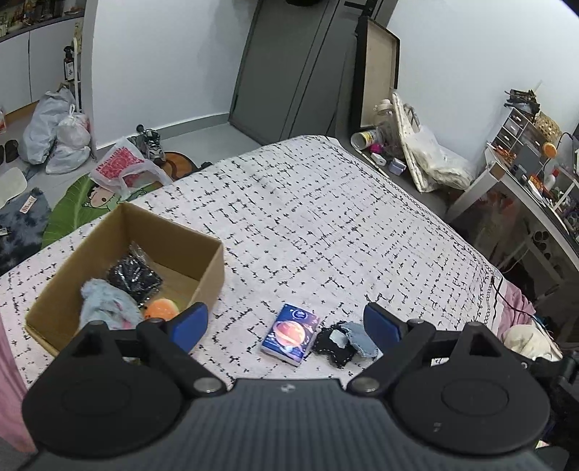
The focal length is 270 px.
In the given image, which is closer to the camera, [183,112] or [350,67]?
[350,67]

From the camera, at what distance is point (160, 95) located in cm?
116.1

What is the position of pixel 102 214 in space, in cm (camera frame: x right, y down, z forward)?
(-75.4, -11.3, 91.2)

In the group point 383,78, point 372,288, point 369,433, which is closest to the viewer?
point 369,433

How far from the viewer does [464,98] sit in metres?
0.80

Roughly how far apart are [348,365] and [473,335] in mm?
280

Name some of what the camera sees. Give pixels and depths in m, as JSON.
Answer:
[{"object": "crinkly black packet", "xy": [136, 274], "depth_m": 0.308}, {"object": "cardboard box", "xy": [121, 251], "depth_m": 0.327}, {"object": "orange round plush", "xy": [163, 308], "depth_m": 0.282}, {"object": "faded denim-blue cloth", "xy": [358, 337], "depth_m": 0.324}, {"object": "fluffy pale-blue soft toy", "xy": [105, 303], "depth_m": 0.233}, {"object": "bed", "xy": [326, 217], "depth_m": 0.532}]

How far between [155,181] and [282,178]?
0.78m

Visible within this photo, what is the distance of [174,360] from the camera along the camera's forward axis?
68mm

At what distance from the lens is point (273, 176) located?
562mm

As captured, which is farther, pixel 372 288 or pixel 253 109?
pixel 253 109

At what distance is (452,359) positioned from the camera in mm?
64

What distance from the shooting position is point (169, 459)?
0.03m

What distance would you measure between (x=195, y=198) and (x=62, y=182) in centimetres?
106.4

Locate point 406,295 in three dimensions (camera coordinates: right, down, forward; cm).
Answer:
(21.1, 9.4, 43.6)

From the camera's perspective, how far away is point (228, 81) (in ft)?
4.74

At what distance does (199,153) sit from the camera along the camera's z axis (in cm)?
137.5

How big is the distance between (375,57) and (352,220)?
2.212 ft
